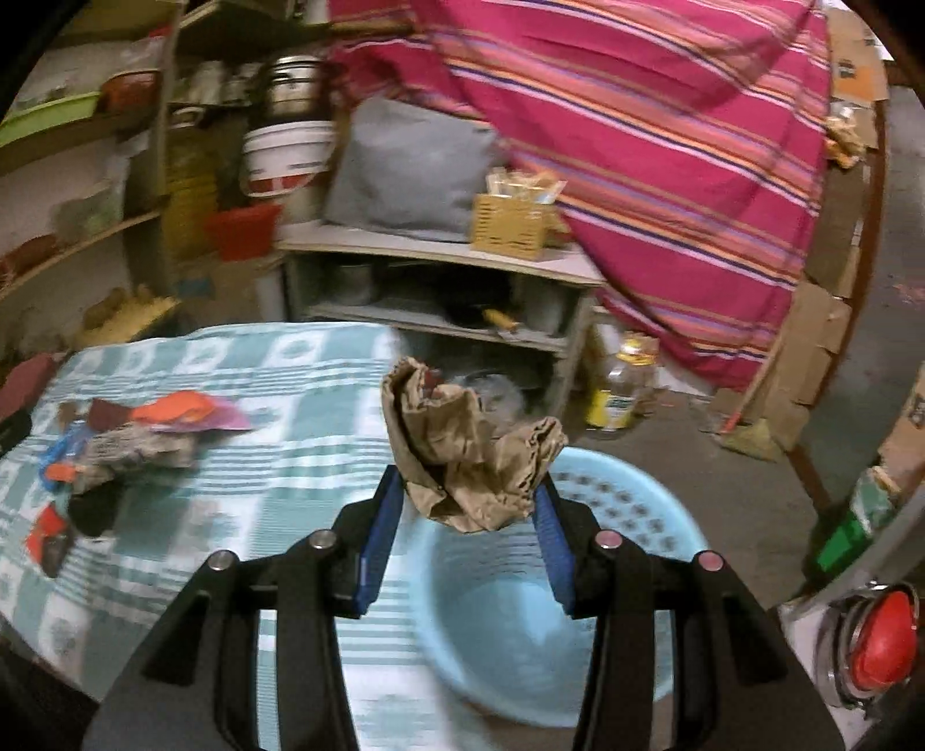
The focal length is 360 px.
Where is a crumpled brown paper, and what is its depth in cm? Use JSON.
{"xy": [467, 457], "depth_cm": 9.7}
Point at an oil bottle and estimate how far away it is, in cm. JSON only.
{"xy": [618, 382], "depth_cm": 102.0}
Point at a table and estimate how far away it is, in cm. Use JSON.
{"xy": [289, 463], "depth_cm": 30.5}
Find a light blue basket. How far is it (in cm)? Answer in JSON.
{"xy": [520, 624], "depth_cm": 37.4}
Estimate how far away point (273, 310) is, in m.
0.78
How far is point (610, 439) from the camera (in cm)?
110.2
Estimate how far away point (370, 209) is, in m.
0.85
